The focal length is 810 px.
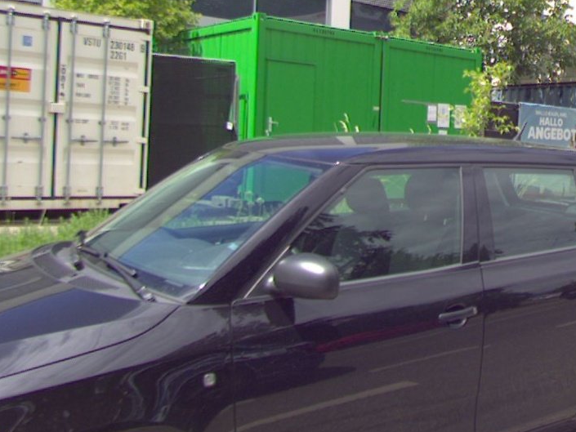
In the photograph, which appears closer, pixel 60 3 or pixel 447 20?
pixel 60 3

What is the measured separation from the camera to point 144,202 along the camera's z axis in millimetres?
3878

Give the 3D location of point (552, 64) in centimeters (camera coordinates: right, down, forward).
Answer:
(566, -315, 1669)

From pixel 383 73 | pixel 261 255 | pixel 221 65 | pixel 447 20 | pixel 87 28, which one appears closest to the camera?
pixel 261 255

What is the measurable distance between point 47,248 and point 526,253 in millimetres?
2239

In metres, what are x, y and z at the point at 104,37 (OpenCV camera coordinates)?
(-2.43, -2.35, 11.69)

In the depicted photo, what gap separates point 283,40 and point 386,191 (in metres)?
9.48

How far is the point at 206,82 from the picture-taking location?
12.8 meters

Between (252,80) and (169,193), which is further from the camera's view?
(252,80)

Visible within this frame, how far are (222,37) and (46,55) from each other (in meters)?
3.25

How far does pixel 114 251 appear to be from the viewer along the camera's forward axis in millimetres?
3128

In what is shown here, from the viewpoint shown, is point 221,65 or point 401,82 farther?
point 401,82

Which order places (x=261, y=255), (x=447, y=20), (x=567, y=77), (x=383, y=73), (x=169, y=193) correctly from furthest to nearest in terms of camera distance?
(x=567, y=77)
(x=447, y=20)
(x=383, y=73)
(x=261, y=255)
(x=169, y=193)

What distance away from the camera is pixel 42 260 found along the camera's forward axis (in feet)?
10.6

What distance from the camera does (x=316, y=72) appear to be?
44.0ft

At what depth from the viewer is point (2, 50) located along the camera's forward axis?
11.1 metres

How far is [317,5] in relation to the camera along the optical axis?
2418cm

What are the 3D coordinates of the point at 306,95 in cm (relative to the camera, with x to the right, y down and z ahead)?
(33, -189, 1334)

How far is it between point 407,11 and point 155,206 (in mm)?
14507

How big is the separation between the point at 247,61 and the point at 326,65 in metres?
1.32

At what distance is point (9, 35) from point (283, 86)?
3.93m

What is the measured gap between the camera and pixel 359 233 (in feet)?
13.5

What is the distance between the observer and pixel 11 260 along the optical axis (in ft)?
10.9
